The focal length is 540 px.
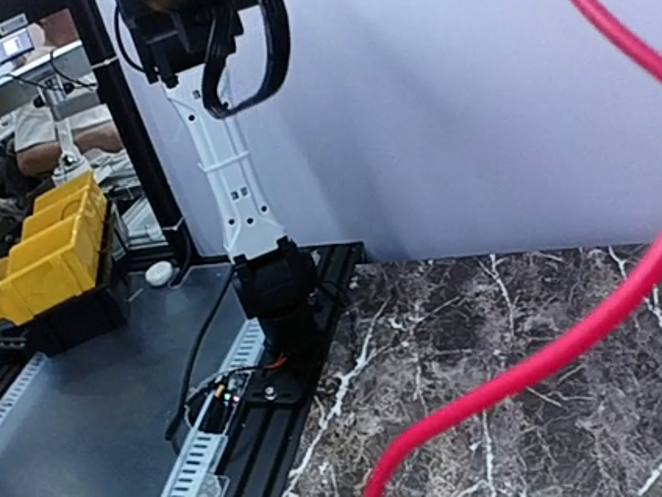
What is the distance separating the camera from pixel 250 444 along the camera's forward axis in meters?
0.52

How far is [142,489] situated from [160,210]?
454 mm

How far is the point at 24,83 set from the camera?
828 millimetres

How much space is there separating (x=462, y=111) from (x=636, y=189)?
0.27 metres

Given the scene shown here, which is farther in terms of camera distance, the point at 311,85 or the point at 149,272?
the point at 149,272

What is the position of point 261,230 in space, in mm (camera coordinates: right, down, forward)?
(-68, -18, 524)

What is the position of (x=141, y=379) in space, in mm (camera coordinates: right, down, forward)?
(-246, 167, 650)

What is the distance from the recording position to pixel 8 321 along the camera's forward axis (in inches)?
27.03

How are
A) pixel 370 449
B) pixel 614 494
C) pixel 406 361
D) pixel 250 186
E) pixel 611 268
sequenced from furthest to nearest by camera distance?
1. pixel 611 268
2. pixel 406 361
3. pixel 250 186
4. pixel 370 449
5. pixel 614 494

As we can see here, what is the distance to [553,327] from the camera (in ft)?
1.81

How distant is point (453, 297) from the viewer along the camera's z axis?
2.102 ft

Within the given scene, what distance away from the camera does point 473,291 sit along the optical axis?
641 mm

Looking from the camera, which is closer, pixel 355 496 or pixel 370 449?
pixel 355 496

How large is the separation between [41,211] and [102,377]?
1.206 feet

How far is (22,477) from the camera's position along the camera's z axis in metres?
0.54

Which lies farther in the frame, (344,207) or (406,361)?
(344,207)

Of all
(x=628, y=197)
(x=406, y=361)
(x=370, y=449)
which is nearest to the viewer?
(x=370, y=449)

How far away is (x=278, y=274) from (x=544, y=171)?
1.264ft

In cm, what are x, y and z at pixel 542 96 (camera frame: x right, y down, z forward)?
(26.4, -19.3, 61.8)

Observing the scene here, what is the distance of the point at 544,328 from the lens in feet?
1.82

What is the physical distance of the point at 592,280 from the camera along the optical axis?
0.60 meters

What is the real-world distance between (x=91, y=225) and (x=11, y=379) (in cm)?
28.1

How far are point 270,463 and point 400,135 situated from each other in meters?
0.44
